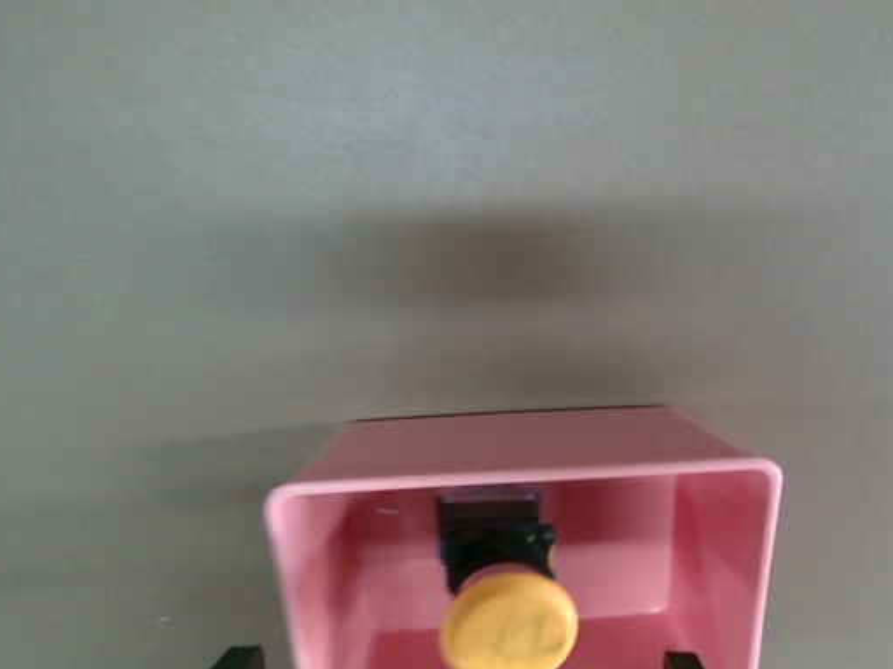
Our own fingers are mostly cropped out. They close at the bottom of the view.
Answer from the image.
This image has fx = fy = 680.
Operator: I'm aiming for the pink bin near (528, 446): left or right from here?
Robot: For the pink bin near (528, 446), it's right.
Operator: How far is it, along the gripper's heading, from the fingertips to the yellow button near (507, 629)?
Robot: Looks like 0.025 metres.
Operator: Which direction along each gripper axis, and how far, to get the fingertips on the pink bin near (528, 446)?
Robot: Move the gripper 0.016 metres to the right, 0.046 metres up and 0.057 metres forward.
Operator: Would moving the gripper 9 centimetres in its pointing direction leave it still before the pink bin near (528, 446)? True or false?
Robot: false
